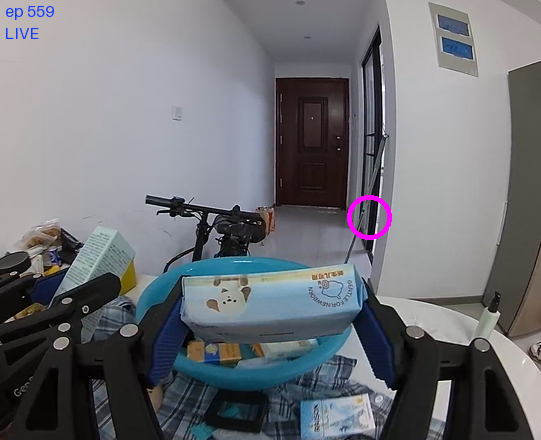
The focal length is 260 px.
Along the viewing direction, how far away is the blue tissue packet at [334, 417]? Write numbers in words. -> twenty-three centimetres
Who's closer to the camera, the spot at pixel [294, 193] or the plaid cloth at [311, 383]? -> the plaid cloth at [311, 383]
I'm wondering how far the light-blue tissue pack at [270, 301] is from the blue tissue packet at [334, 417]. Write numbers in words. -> twenty-six centimetres
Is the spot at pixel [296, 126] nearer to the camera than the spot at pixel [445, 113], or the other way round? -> the spot at pixel [445, 113]
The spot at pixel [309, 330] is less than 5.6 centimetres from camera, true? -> no
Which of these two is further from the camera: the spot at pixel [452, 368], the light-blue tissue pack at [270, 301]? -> the light-blue tissue pack at [270, 301]
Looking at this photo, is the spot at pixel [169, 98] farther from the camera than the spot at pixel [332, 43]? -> no
